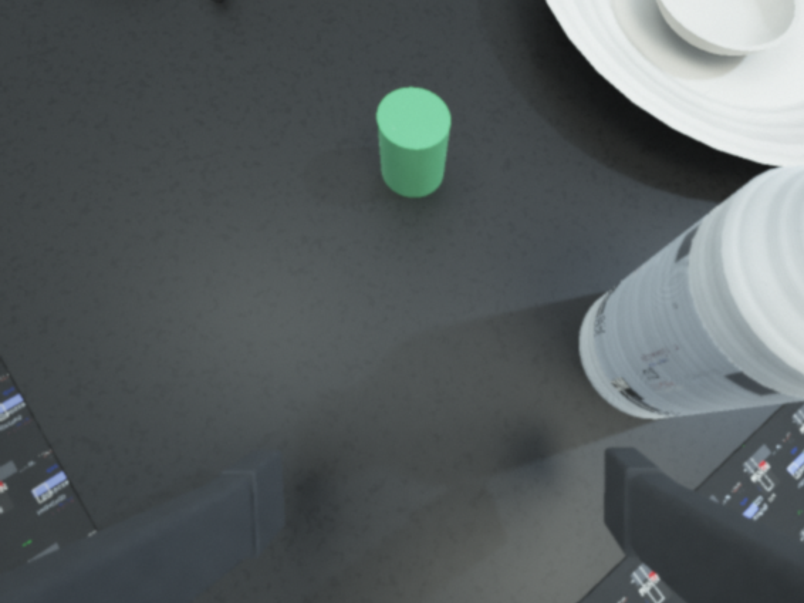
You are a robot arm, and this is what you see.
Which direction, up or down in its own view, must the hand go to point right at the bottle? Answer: Move up in the image.
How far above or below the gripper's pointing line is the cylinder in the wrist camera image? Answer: Estimate: 12.2 cm up.
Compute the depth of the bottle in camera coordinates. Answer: The camera is 9.6 cm from the bottle.
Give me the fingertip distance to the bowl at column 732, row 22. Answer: 29.2 cm in a straight line.
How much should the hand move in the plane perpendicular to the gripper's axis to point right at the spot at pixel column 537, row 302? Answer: Go 4.0 cm to the right and 6.0 cm up.
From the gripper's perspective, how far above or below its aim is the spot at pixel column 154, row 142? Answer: Nudge it 13.1 cm up.
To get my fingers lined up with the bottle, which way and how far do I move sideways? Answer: 7.5 cm to the right to line up with the bottle.
